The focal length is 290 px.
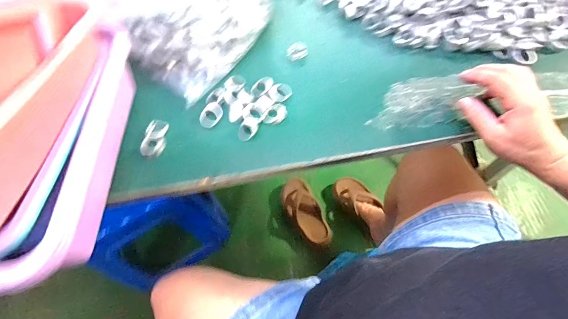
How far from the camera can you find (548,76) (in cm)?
39.1

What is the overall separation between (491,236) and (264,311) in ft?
1.09

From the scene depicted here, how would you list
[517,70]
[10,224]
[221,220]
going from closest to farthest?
[10,224] < [517,70] < [221,220]

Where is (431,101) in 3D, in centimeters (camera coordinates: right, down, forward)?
(19.0, -7.5, 37.5)

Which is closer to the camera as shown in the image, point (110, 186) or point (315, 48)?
point (110, 186)

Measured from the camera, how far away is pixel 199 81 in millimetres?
407

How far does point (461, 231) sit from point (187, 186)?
1.248 feet

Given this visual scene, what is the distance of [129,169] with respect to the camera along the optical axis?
35.4cm

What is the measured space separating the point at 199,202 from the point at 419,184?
625 mm

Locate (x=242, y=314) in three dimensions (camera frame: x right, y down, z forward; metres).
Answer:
(-0.057, 0.215, 0.403)

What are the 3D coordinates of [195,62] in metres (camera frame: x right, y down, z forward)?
(-0.125, -0.137, 0.410)

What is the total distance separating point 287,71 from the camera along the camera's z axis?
41.9 centimetres

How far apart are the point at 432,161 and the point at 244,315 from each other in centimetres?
41.7

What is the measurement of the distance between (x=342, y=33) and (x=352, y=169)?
716 millimetres

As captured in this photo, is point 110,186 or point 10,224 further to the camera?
point 110,186

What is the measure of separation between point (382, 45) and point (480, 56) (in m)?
0.13

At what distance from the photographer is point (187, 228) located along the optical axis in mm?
862

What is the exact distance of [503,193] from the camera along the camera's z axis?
100.1 centimetres

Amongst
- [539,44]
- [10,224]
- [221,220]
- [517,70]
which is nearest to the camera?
[10,224]

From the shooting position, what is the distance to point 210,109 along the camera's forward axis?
384 mm

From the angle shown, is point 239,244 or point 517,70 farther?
point 239,244

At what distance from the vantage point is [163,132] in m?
0.38

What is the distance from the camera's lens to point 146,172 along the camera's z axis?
354 millimetres
